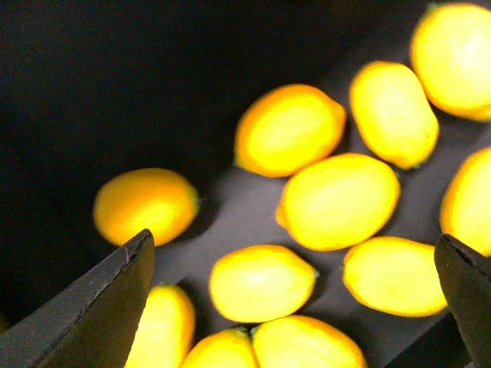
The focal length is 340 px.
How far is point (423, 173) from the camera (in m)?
0.246
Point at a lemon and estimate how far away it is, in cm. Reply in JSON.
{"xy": [292, 127], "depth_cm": 23.2}
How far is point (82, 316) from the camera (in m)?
0.066
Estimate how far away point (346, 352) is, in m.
0.221
